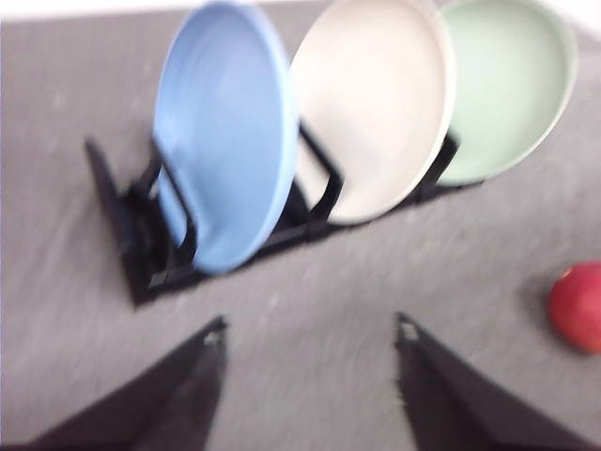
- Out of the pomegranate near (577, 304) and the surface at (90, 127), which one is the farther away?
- The surface at (90, 127)
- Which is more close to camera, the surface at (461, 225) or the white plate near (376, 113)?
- The white plate near (376, 113)
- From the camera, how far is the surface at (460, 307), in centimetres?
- About 39.8 centimetres
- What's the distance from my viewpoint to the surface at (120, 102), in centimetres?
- About 51.3 centimetres
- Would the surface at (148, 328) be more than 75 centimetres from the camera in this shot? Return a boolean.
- False
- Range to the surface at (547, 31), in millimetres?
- About 423 millimetres
